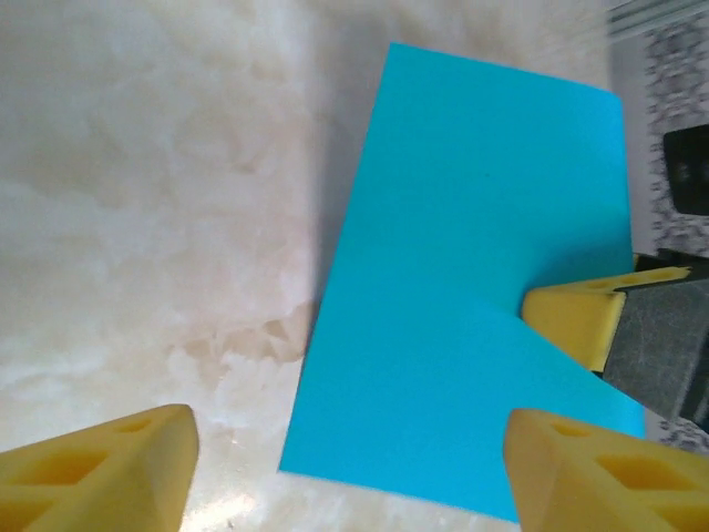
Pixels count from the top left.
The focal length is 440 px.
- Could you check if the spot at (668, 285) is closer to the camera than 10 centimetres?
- no
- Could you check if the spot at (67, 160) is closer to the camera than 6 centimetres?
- no
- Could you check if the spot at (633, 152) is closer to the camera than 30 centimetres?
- no
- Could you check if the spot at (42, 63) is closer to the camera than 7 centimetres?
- no
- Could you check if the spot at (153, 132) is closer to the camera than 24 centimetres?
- yes
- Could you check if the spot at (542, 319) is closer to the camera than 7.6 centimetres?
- no
